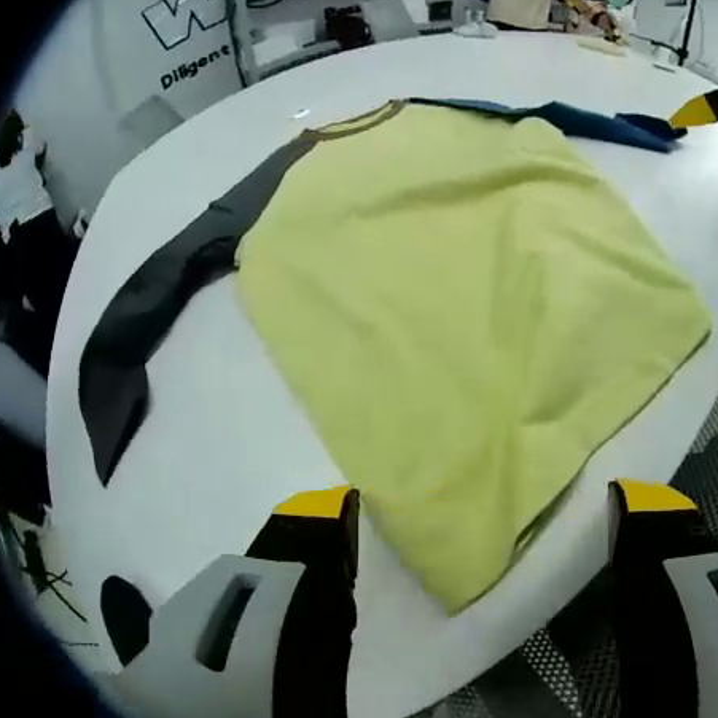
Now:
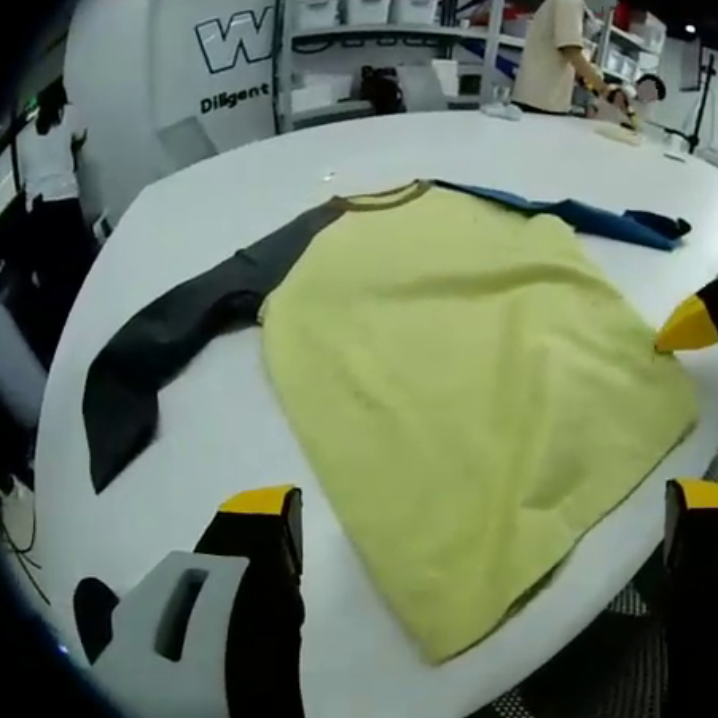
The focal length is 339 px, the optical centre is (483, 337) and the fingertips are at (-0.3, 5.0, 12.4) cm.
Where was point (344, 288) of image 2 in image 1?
[322, 215]
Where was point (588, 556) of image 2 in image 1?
[601, 477]
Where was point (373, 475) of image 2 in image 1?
[368, 409]
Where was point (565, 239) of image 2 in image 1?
[555, 139]
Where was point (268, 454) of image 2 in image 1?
[261, 405]
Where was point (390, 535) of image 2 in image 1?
[390, 473]
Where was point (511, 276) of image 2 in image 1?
[500, 178]
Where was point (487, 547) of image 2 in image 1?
[494, 476]
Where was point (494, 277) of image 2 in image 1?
[481, 182]
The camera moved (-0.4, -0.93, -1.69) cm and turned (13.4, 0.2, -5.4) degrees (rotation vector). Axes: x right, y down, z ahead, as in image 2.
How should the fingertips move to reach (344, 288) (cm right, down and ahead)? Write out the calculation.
In image 1: (322, 215)
Lens distortion: too large to triangulate
Depth by eye ≈ 25.2 cm
Right of the camera ≈ -11.1 cm
Down from the camera ≈ -3.9 cm
Offset = (right, down, depth) - fingertips = (-11.1, -3.9, 25.2) - (-0.3, 5.0, 12.4) = (-10.8, -8.9, 12.8) cm
Is that point where the fingertips would close? no
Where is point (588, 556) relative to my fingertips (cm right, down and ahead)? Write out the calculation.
In image 1: (601, 477)
Lens distortion: too large to triangulate
Depth by eye ≈ 13.8 cm
Right of the camera ≈ 5.2 cm
Down from the camera ≈ 10.9 cm
Offset = (right, down, depth) - fingertips = (5.2, 10.9, 13.8) - (-0.3, 5.0, 12.4) = (5.5, 5.9, 1.4) cm
Is that point where the fingertips would close? no
